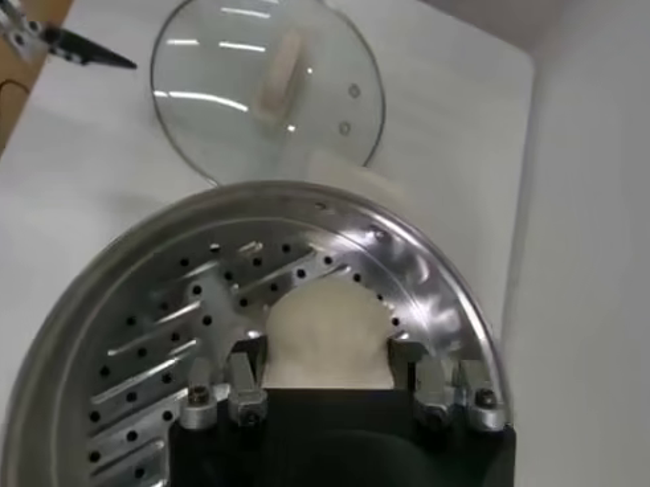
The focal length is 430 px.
Measured from the camera, point (546, 142) is 60.8 cm away.
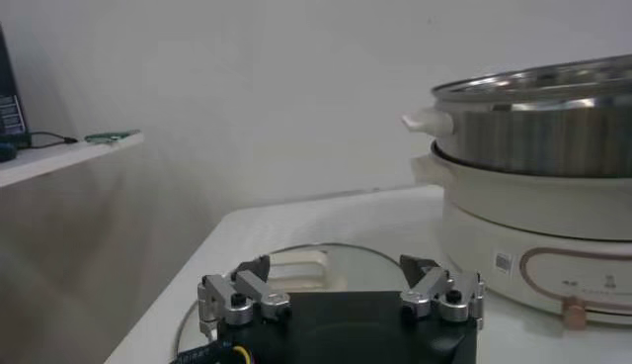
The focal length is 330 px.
Measured from the camera, the cover at (295, 262) is 36.5 cm away.
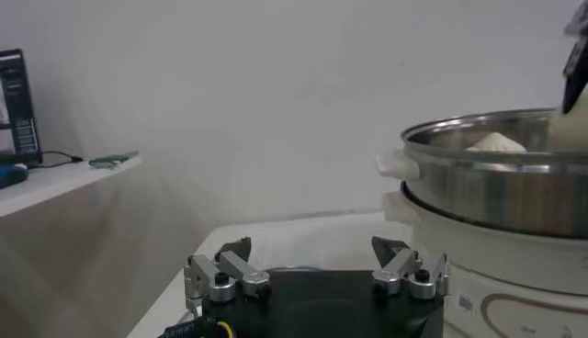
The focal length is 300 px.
Measured from the camera, the steamer at (496, 197) is 26.6 cm away.
